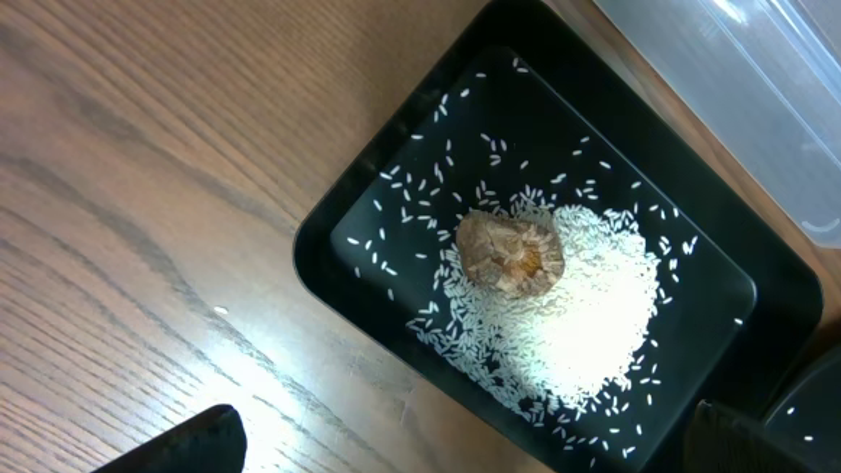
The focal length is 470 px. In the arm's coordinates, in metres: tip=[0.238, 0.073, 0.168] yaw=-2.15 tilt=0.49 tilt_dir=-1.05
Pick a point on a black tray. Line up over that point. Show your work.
Black tray: pixel (539, 107)
Going straight down, the gripper lands at: (390, 313)
Offset right in the image ≈ 0.087 m
Offset up in the image ≈ 0.123 m
Image right, in the arm's axes = (cos(yaw), sin(yaw)) = (cos(-2.15), sin(-2.15)) = (-0.547, -0.837)
Image up, in the arm's axes = (-sin(yaw), cos(yaw)) = (0.837, -0.547)
Move = offset right × image right + offset up × image up = 0.087 × (-0.547, -0.837) + 0.123 × (0.837, -0.547) = (0.055, -0.140) m
Goal = tip + move = (0.238, 0.073) + (0.055, -0.140) = (0.293, -0.067) m
Length of the move = √(0.055² + (-0.140)²) = 0.150 m
Lined up before moving (within 0.02 m)? 0.150 ≥ 0.02, so no
